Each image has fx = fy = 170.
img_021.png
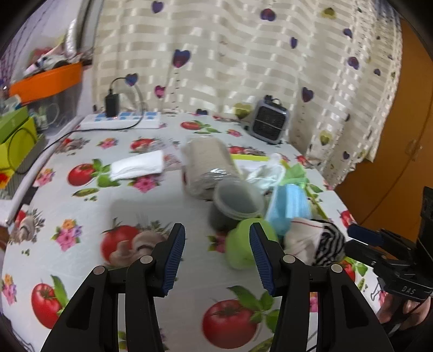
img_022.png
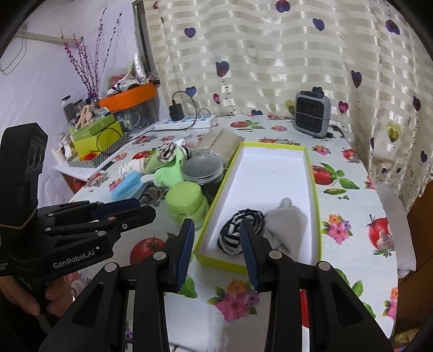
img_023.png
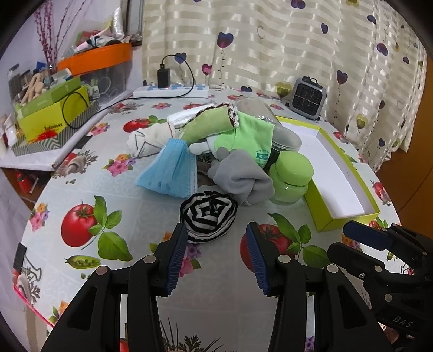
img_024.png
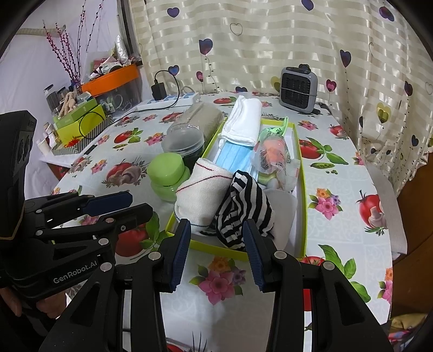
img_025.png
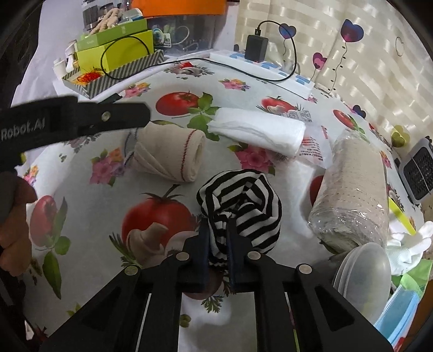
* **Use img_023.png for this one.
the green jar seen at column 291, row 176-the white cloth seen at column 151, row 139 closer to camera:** green jar
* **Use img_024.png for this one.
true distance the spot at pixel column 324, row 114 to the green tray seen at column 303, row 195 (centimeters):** 40.6
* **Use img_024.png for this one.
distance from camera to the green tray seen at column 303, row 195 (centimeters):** 19.3
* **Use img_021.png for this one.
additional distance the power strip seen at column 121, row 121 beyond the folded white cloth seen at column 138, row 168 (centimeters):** 14.5
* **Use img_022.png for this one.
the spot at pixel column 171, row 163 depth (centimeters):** 32.0
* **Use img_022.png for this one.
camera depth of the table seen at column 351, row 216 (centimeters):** 20.7
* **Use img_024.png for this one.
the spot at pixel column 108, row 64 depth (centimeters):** 47.2
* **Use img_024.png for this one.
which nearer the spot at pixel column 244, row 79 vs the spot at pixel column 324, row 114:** spot at pixel column 324, row 114
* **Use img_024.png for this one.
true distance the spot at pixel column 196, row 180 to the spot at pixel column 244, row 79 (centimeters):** 55.2
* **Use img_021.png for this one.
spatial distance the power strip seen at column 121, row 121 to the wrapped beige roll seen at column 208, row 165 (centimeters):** 32.5
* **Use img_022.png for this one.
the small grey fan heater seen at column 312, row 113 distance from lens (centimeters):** 40.0
